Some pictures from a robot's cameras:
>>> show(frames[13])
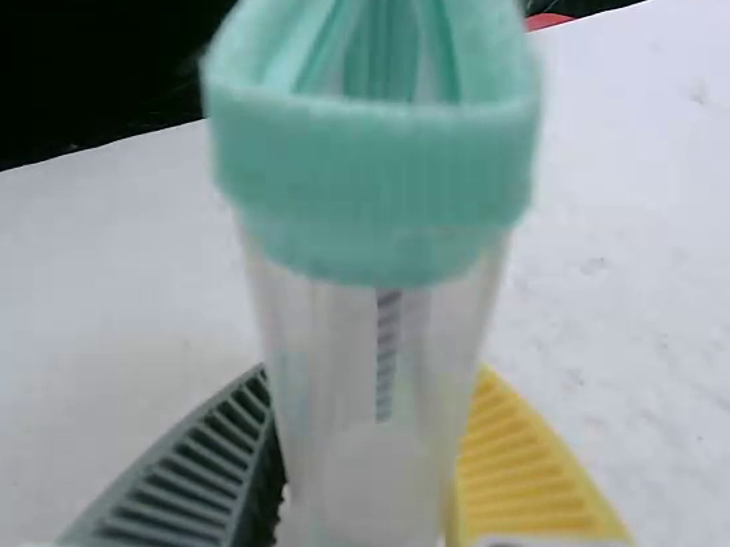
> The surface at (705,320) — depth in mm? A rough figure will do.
294 millimeters
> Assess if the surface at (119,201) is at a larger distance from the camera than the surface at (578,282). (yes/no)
yes
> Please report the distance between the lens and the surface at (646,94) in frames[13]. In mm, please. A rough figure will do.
450 millimeters
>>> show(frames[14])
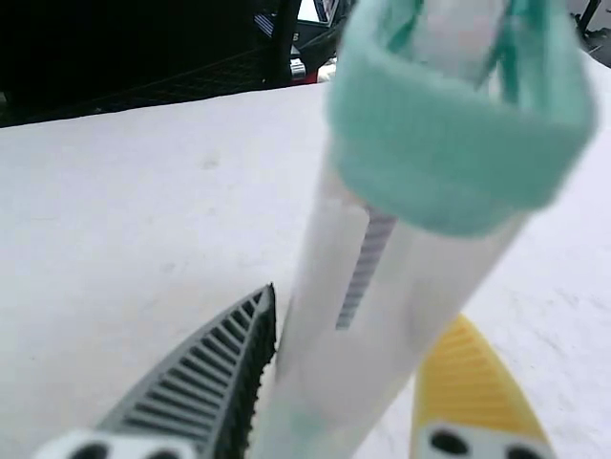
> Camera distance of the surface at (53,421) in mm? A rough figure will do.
216 millimeters
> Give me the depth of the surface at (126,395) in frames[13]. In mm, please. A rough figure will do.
271 millimeters
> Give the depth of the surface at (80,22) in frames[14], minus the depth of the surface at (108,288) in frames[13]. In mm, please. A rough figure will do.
173 millimeters
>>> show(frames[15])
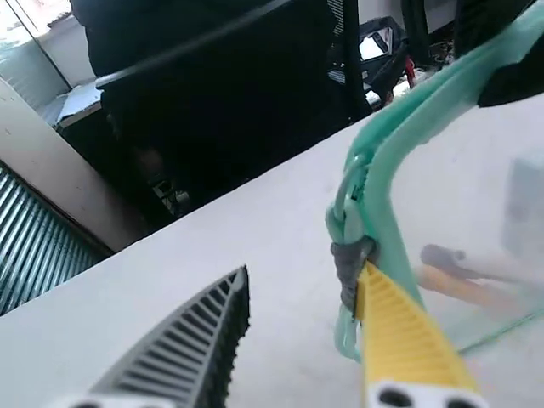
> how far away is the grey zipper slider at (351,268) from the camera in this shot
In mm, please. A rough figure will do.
144 millimeters
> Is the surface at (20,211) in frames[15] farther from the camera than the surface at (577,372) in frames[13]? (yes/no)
yes
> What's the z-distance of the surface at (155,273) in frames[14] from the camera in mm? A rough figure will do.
284 millimeters
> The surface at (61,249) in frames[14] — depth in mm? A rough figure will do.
299 millimeters
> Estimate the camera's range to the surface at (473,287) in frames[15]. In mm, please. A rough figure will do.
278 millimeters
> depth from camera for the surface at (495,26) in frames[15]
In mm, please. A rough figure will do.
120 millimeters
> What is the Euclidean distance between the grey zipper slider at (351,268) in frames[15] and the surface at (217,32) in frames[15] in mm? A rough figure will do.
514 millimeters
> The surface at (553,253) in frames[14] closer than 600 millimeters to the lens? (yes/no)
yes
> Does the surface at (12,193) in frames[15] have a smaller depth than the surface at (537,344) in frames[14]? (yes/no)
no
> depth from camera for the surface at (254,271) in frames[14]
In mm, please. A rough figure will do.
289 millimeters
